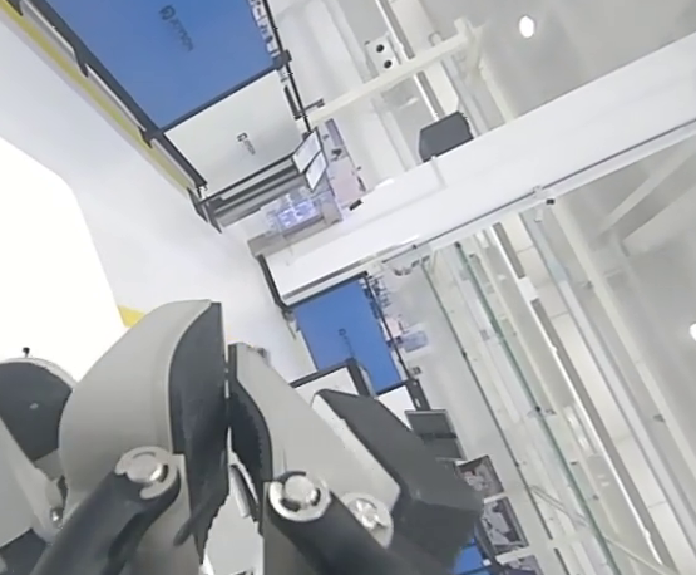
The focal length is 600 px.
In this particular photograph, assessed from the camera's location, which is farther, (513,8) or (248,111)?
(513,8)

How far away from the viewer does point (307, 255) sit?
3789 millimetres

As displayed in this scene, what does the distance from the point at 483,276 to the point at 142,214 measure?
371.5cm

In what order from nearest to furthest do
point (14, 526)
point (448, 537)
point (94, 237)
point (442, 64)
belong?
point (14, 526) < point (448, 537) < point (94, 237) < point (442, 64)

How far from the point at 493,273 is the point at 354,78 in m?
2.082

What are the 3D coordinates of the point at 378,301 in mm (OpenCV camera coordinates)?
(197, 113, 4236)

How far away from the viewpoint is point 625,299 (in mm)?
4843

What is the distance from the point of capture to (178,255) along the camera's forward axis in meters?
2.562

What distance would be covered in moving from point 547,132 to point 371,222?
1.013m

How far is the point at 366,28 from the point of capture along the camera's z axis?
529.8cm

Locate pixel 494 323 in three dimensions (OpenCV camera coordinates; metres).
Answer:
(1.242, 0.332, 5.390)

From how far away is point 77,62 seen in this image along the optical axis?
7.617 feet

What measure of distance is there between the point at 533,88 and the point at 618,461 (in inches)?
122.14

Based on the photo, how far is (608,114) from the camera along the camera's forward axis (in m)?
3.262

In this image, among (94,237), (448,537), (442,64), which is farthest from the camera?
(442,64)

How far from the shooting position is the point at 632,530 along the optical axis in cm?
526.5

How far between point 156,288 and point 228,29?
4.000ft

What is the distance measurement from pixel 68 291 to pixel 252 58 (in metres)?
2.435

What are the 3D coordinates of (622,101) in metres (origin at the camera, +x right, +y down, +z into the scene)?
(1.304, -0.901, 3.243)

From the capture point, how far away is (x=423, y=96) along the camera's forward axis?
5.199 meters

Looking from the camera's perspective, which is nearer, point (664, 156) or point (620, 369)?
point (664, 156)

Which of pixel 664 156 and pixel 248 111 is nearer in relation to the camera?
pixel 248 111

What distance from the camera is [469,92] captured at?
16.834 feet
